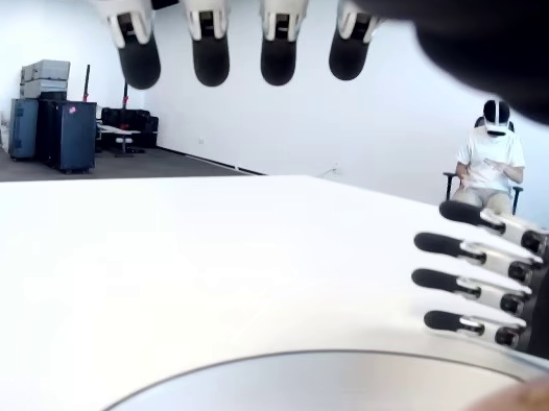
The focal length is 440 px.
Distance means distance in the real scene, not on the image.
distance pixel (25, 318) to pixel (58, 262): 10 centimeters
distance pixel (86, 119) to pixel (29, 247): 342 centimeters
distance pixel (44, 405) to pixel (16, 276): 15 centimeters
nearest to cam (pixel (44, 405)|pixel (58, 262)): Pixel (44, 405)
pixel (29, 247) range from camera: 32 centimeters
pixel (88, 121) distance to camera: 339 centimeters
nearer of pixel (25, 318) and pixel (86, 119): Pixel (25, 318)
